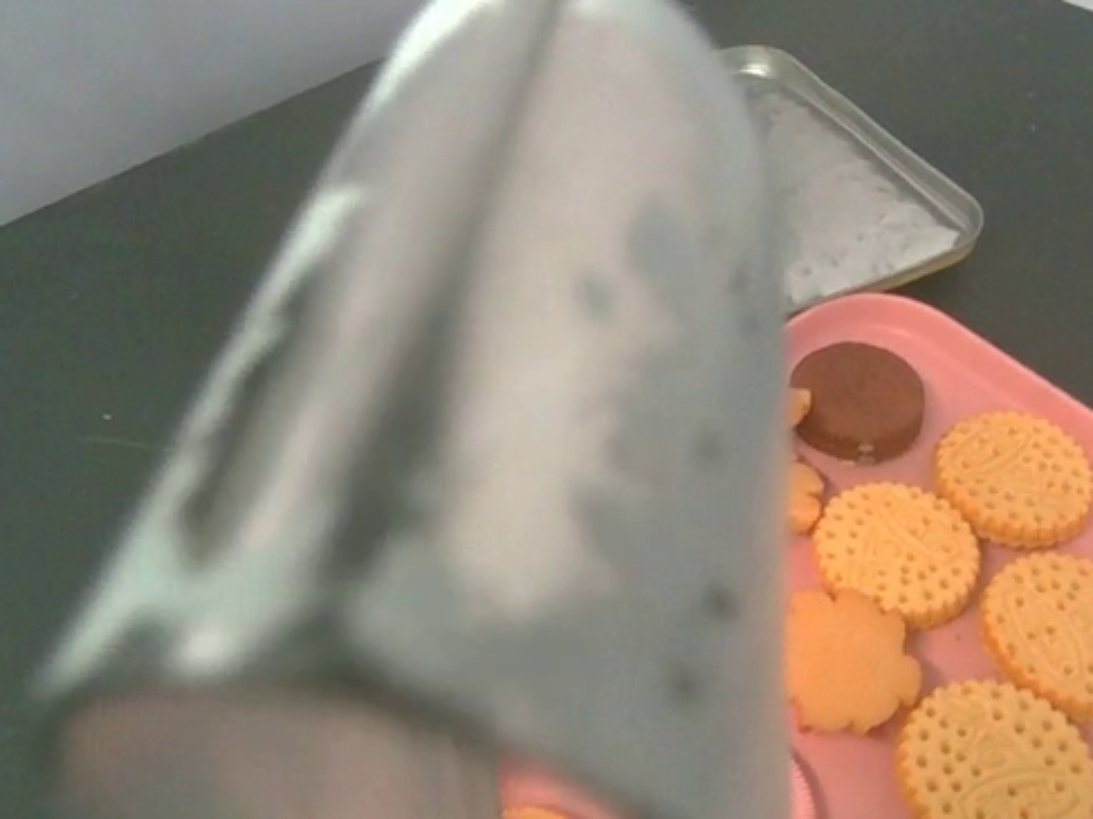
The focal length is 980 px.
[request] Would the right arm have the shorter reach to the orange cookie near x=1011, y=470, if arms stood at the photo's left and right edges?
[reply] Yes
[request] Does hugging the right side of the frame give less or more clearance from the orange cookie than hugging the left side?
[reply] Less
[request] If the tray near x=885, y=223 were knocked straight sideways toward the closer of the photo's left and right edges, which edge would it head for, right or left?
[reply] Right
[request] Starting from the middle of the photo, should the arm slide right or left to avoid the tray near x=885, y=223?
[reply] Left
